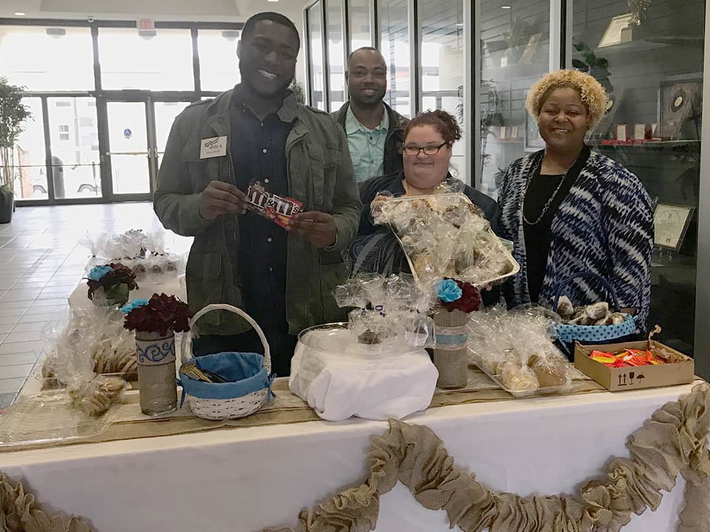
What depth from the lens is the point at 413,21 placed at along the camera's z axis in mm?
5500

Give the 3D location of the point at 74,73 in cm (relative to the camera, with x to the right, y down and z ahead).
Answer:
(-569, -392, 1378)

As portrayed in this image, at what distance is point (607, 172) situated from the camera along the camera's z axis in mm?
2087

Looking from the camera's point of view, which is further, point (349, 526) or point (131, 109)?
point (131, 109)

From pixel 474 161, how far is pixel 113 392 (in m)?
3.39

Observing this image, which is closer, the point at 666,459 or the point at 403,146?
the point at 666,459

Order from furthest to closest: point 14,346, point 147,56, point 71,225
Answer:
point 147,56
point 71,225
point 14,346

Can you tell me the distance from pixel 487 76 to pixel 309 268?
307 cm

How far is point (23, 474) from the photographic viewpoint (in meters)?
1.37

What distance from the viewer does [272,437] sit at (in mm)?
1473

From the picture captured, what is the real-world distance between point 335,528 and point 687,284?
1.98m

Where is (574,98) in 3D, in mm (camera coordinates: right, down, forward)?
(687, -524, 2109)

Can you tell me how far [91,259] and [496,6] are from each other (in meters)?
3.10

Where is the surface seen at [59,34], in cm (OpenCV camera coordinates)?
(-587, -460, 1349)

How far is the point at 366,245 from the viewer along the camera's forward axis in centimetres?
203

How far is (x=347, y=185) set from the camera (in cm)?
205

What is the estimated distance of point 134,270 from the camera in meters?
2.76

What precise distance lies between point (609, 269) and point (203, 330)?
1258mm

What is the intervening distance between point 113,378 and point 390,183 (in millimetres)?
988

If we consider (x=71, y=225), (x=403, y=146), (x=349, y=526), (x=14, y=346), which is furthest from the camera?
(x=71, y=225)

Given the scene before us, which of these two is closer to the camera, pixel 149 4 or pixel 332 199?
pixel 332 199

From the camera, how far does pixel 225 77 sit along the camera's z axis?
14.4m

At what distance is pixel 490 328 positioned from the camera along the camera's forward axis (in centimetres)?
183
